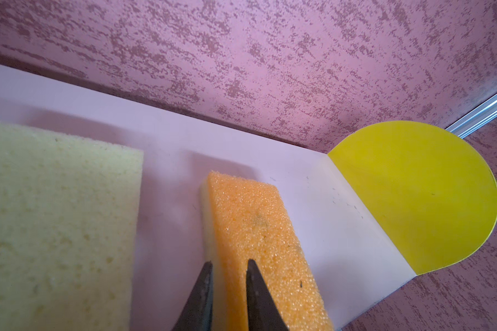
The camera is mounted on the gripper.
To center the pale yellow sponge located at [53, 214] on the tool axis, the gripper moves 72 mm to the left and 37 mm up.
